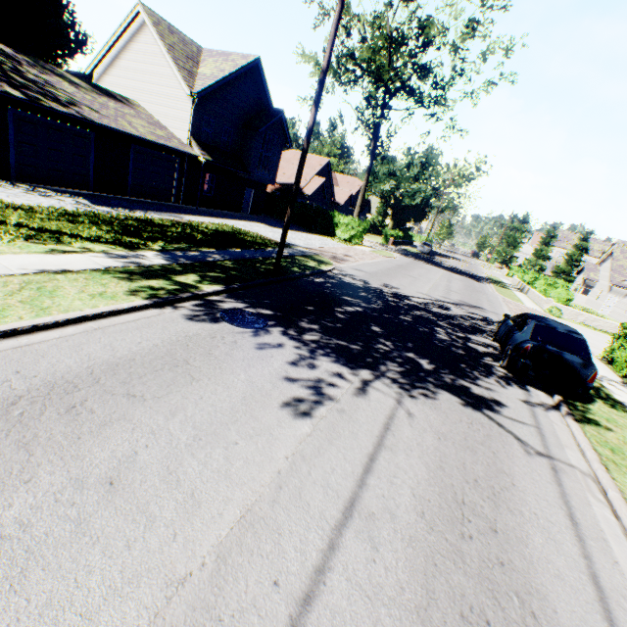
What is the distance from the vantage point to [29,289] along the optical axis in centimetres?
577

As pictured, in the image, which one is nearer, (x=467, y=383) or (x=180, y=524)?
(x=180, y=524)

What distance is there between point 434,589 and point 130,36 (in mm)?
31414

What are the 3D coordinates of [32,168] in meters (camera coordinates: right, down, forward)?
(-13.16, -6.78, 14.70)

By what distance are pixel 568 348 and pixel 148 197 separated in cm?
2276

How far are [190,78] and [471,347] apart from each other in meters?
23.4

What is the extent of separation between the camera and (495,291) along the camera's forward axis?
26266mm

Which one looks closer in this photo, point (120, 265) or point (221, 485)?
point (221, 485)

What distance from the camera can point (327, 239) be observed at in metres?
28.2

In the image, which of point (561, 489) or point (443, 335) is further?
point (443, 335)

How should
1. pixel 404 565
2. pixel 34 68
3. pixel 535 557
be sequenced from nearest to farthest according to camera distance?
1. pixel 404 565
2. pixel 535 557
3. pixel 34 68

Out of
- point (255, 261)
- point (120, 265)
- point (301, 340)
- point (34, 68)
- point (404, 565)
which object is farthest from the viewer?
point (34, 68)

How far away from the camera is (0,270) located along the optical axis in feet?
20.1

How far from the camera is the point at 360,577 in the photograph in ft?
9.48

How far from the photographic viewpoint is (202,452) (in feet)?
12.0

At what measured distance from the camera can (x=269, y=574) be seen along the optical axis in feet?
8.89

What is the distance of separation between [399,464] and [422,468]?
364mm

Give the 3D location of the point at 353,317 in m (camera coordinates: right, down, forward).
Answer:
(1.24, 0.14, 9.77)

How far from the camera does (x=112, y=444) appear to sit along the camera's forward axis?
3441 millimetres

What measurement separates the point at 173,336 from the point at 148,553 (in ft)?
12.5

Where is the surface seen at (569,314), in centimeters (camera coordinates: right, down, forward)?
(1932, 11, 2364)

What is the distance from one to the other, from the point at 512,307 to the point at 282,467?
2232cm

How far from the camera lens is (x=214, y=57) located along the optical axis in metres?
23.5
